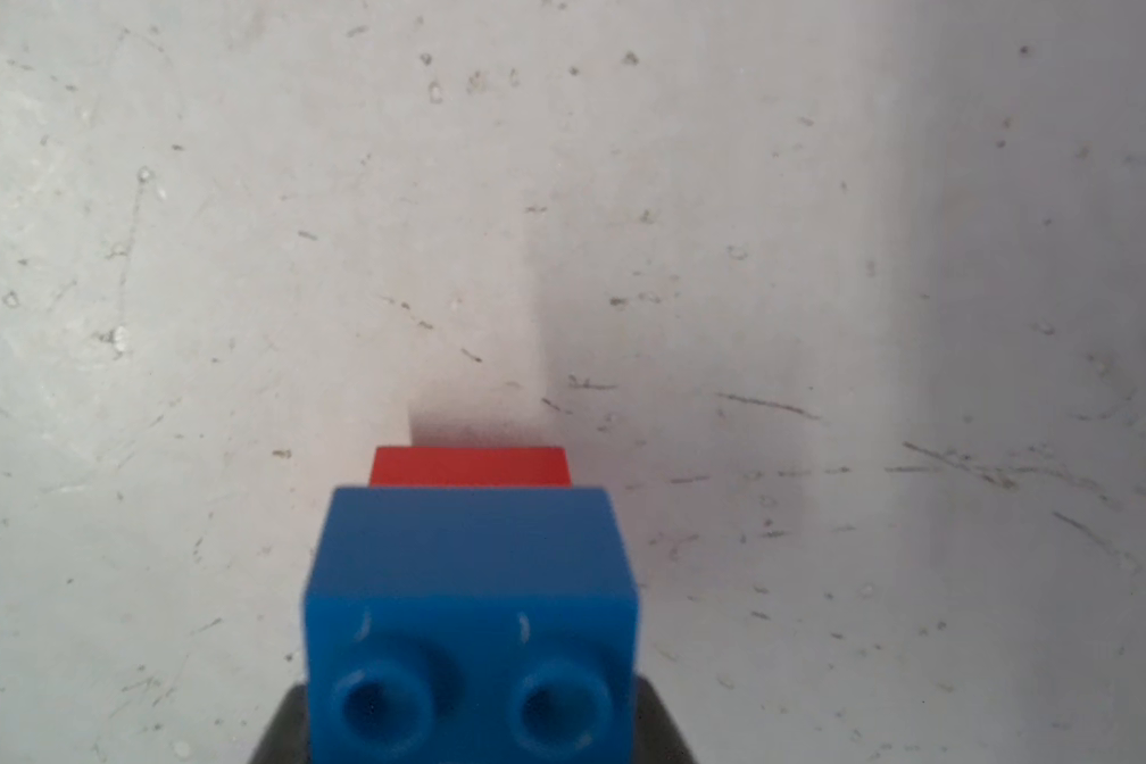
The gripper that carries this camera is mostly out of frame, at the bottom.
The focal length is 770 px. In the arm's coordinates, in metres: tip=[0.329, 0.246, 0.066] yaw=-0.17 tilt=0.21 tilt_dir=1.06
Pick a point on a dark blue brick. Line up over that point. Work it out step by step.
Dark blue brick: at (468, 627)
Spot straight below the gripper: (466, 727)
Offset right in the picture ≈ -0.001 m
Offset up in the picture ≈ 0.025 m
Picture right, in the arm's axes = (cos(yaw), sin(yaw)) = (cos(-0.17), sin(-0.17)) = (0.986, -0.169)
Picture up, in the arm's axes = (-sin(yaw), cos(yaw)) = (0.169, 0.986)
Move = offset right × picture right + offset up × picture up = -0.001 × (0.986, -0.169) + 0.025 × (0.169, 0.986) = (0.003, 0.025) m
Target = tip + move = (0.329, 0.246) + (0.003, 0.025) = (0.332, 0.271) m
Length of the move = √(0.003² + 0.025²) = 0.025 m
Lined up to begin with (within 0.02 m)? 0.025 ≥ 0.02, so no
